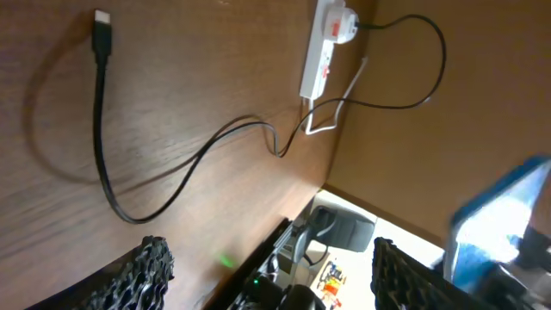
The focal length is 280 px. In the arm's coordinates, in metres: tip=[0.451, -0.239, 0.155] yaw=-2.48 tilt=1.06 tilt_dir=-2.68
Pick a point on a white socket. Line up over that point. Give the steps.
White socket: pixel (323, 52)
Spot straight below the gripper: (27, 125)
Error right in the image ≈ 0.400 m
Error up in the image ≈ -0.051 m (measured in the arm's xy plane; from this camera angle, the point appears above the landing spot)
Image right, in the arm's axes = (cos(yaw), sin(yaw)) = (cos(-2.48), sin(-2.48)) = (-0.789, -0.614)
Image up, in the arm's axes = (-sin(yaw), cos(yaw)) = (0.614, -0.789)
Move = error right × image right + error up × image up = 0.400 × (-0.789, -0.614) + (-0.051) × (0.614, -0.789) = (-0.347, -0.205) m
Target = tip + move = (0.451, -0.239) + (-0.347, -0.205) = (0.104, -0.444) m
Length of the move = √((-0.347)² + (-0.205)²) = 0.403 m
Lined up before the move (within 0.02 m)? 0.403 ≥ 0.02, so no
